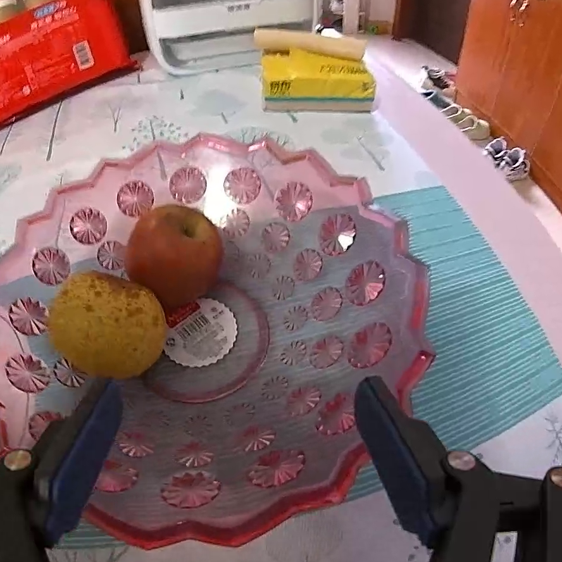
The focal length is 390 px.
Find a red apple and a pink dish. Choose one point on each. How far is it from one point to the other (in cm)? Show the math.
Red apple: at (174, 246), depth ~ 24.1 cm
Pink dish: at (242, 443), depth ~ 19.6 cm
Offset in the image plane ~ 11.7 cm
Depth offset = 24.1 - 19.6 = 4.5 cm
Total distance = sqrt(offset in the image plane**2 + depth offset**2) = sqrt(11.7**2 + 4.5**2) = 12.5 cm
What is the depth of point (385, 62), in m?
2.241
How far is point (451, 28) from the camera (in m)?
2.104
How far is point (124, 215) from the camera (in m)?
0.292
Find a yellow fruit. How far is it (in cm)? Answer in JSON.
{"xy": [104, 323], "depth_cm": 20.2}
